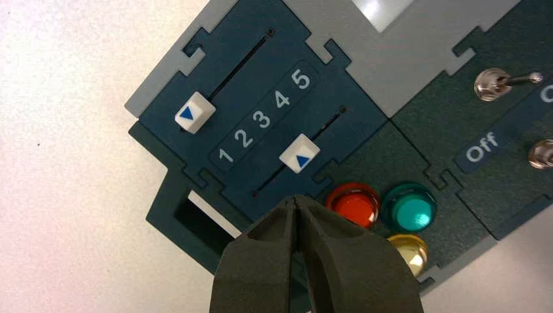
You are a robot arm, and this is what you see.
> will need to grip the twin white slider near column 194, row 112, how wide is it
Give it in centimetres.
1.9 centimeters.
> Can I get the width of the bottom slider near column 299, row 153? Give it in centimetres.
1.9 centimeters.
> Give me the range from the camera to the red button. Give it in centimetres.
16.1 centimeters.
